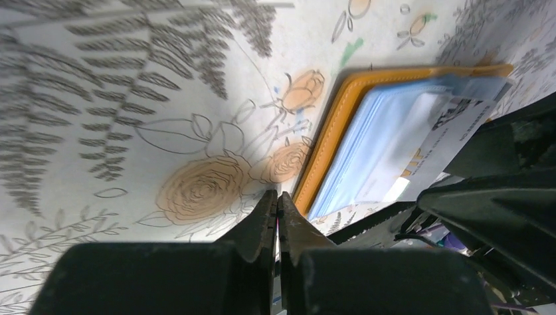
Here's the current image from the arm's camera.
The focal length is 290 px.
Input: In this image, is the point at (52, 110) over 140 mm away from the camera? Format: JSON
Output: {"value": false}
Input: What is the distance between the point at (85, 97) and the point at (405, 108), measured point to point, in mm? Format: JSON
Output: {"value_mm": 137}
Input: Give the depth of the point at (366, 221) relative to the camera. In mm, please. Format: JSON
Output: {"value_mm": 290}
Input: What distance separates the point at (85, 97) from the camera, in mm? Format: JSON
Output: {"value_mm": 72}
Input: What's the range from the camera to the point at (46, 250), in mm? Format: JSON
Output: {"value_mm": 98}
